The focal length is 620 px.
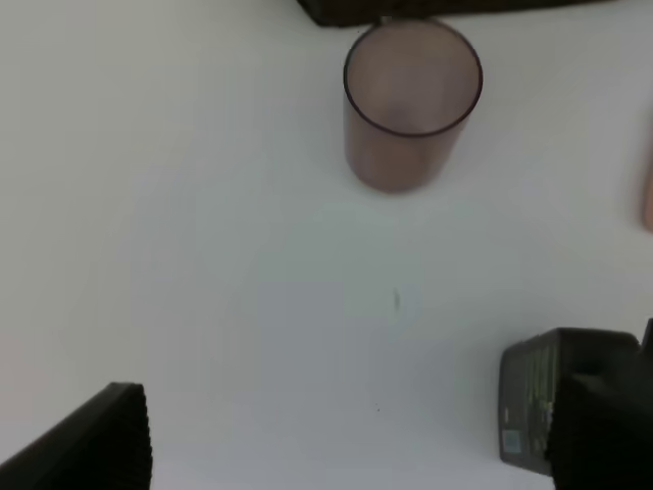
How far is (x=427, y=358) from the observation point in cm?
35.1

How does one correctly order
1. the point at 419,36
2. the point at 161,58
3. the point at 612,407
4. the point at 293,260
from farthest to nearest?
1. the point at 161,58
2. the point at 293,260
3. the point at 419,36
4. the point at 612,407

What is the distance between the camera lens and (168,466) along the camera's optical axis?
1.103ft

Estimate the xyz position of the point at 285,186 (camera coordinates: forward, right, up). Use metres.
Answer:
(0.389, -0.030, 0.039)

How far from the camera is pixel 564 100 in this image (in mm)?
405

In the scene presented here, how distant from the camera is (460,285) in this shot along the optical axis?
1.194ft

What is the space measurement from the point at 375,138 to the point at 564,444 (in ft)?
0.724

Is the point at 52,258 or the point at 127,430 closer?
the point at 127,430

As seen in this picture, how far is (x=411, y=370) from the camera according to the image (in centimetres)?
34.9

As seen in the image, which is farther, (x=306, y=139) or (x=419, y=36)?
(x=306, y=139)

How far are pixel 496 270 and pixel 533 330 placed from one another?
0.131 ft

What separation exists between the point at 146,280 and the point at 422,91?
0.195 metres

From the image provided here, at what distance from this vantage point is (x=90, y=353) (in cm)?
35.7

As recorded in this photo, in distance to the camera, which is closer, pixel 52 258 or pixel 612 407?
pixel 612 407

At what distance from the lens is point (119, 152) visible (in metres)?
0.401

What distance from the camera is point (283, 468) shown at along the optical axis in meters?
0.334

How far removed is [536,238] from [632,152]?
0.283ft

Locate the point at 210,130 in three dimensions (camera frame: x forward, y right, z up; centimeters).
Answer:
(40.5, -7.9, 7.7)

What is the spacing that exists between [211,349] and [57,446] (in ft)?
0.895

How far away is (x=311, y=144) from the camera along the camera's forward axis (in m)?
0.399

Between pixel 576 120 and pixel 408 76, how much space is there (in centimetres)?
12.8

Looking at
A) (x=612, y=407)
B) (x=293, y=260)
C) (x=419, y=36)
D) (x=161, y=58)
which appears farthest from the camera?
(x=161, y=58)

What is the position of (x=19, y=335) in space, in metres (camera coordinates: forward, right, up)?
(0.362, -0.181, -0.050)
